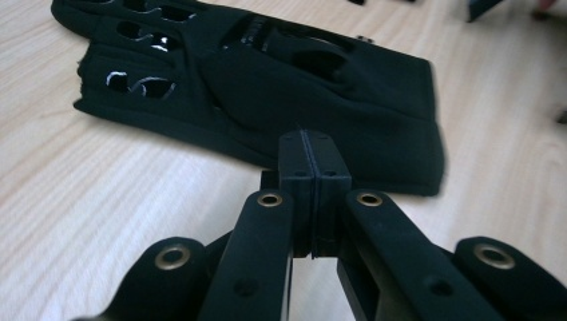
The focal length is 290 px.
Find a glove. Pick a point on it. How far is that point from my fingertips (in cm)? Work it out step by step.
Where the fingertips would meet: at (309, 165), depth: about 11.2 cm
Glove: at (219, 76), depth: about 14.5 cm
Forward = object depth - fingertip depth = 14.5 - 11.2 = 3.3 cm
Right of the fingertips: about -4.2 cm
Down from the fingertips: about -4.4 cm
Straight-line distance = sqrt(forward^2 + right^2 + down^2) = sqrt(3.3^2 + (-4.2)^2 + (-4.4)^2) = 6.9 cm
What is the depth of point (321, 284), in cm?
12.2
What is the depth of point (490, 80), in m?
0.194
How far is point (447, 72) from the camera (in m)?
0.193
